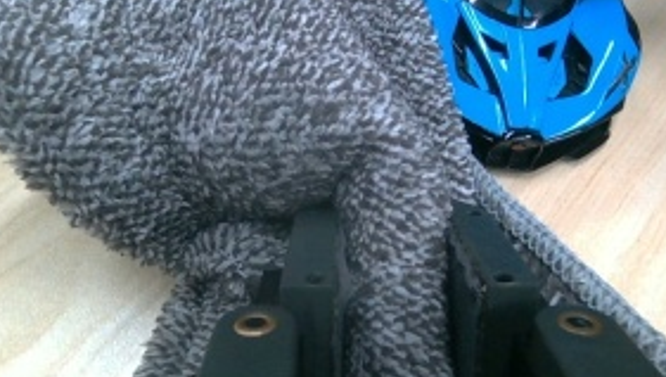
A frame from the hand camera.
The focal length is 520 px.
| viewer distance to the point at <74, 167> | 3.2 inches |
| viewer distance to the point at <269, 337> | 2.5 inches |
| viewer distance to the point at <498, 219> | 3.7 inches |
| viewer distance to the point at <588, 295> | 3.4 inches |
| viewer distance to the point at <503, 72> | 5.3 inches |
